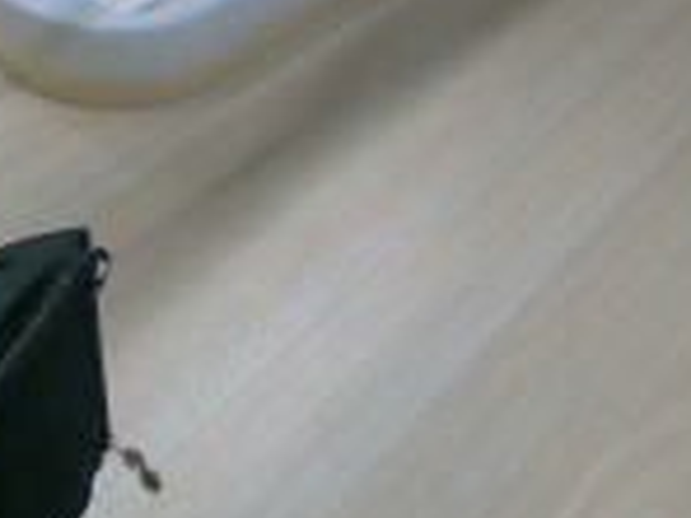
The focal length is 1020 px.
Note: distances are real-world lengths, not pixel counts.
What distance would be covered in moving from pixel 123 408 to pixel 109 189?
0.053 metres

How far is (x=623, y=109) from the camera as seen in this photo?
0.844ft

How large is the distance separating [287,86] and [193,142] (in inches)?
1.16

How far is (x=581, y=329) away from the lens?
0.213 metres

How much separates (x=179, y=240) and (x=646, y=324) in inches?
3.98

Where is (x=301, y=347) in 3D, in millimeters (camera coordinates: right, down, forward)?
(-8, 17, 202)

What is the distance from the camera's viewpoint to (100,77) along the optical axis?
22.4 centimetres

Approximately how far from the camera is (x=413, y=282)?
215mm

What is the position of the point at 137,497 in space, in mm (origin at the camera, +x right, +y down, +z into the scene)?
(-36, 41, 179)

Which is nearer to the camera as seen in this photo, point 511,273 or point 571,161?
point 511,273

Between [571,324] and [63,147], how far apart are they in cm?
11.7

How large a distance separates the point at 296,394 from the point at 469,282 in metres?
0.047

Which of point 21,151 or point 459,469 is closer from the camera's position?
point 459,469

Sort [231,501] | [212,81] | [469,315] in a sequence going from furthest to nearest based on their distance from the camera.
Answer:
[212,81] > [469,315] > [231,501]

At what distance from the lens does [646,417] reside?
0.202m

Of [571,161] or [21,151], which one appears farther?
[571,161]

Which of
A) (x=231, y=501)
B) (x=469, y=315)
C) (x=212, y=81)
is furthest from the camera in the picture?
(x=212, y=81)

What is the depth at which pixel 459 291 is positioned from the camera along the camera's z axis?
8.48 inches

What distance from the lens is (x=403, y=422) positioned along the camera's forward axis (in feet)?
0.639

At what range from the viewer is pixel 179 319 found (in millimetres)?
202

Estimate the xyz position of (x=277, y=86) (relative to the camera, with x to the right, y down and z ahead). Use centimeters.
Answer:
(-1.6, -4.2, 24.5)

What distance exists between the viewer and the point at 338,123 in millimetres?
240

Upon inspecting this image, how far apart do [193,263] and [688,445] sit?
0.106m
